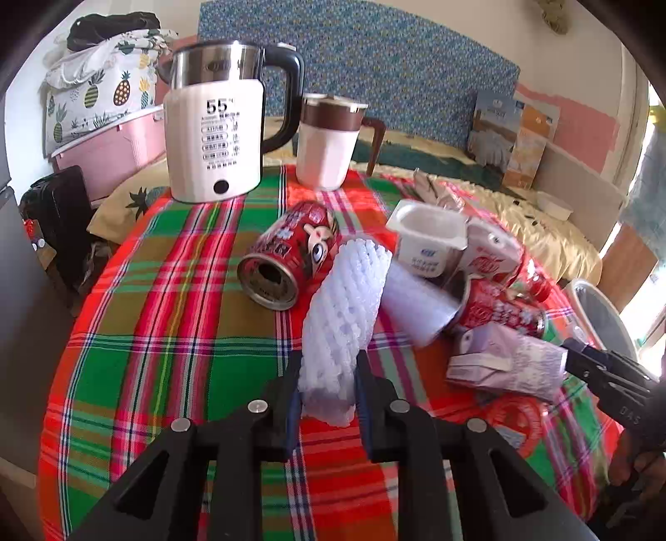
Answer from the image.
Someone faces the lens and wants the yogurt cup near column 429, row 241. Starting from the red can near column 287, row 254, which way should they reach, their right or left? Left.
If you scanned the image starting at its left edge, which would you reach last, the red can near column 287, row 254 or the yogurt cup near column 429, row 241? The yogurt cup.
